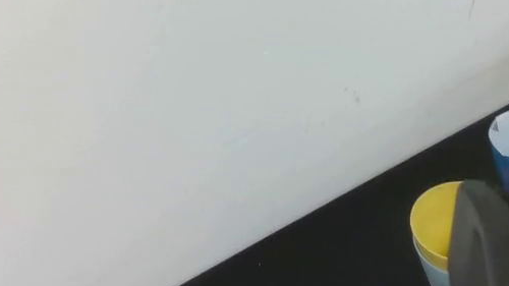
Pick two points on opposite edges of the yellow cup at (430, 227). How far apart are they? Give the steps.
True size ≈ 6.0 cm
Opposite edges: (426, 258), (437, 186)
Apparent size = √((437 − 426)² + (258 − 186)²) = 73 px
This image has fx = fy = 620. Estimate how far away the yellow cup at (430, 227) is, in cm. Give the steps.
Distance from the camera = focal length × true size ÷ apparent size = 620 × 6.0 ÷ 73 = 51.0 cm
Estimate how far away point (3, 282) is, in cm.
56.8
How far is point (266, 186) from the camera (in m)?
0.653
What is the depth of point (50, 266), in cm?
58.1
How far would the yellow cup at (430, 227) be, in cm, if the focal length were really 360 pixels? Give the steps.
Distance from the camera = focal length × true size ÷ apparent size = 360 × 6.0 ÷ 73 = 29.6 cm
